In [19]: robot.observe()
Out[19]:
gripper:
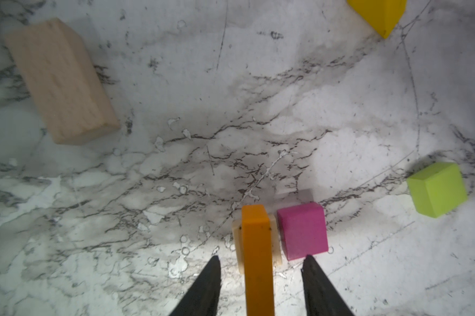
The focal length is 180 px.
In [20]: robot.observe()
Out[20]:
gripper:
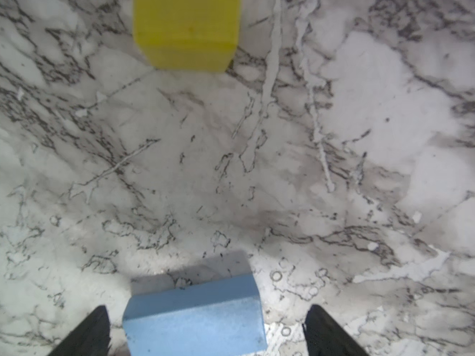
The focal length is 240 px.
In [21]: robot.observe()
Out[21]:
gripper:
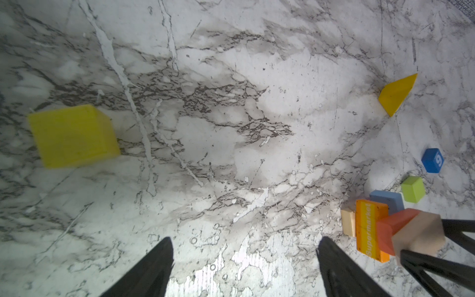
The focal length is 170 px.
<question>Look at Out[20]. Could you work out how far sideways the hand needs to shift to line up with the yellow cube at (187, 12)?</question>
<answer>4 millimeters left.</answer>
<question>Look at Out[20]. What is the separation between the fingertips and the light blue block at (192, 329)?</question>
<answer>Approx. 15 millimeters.</answer>
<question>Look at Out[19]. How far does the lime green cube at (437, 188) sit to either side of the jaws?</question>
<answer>132 millimeters right.</answer>
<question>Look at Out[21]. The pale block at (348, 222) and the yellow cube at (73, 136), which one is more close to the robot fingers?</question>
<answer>The yellow cube.</answer>
